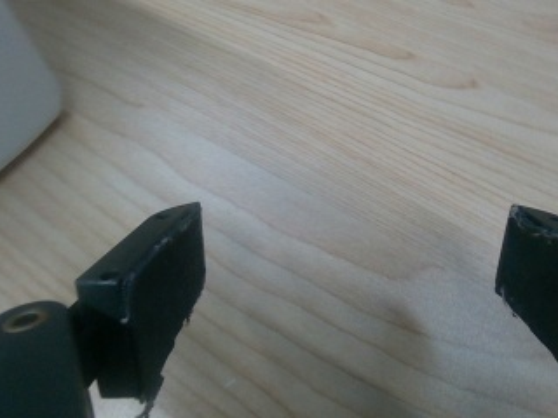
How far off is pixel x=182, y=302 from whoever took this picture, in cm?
8.7 centimeters.

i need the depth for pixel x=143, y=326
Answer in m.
0.071 meters.

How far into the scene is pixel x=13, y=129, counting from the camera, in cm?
14.3 centimeters.

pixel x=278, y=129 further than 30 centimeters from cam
No.

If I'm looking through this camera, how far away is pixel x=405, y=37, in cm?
18.6 centimeters.

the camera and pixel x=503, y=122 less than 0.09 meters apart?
No.

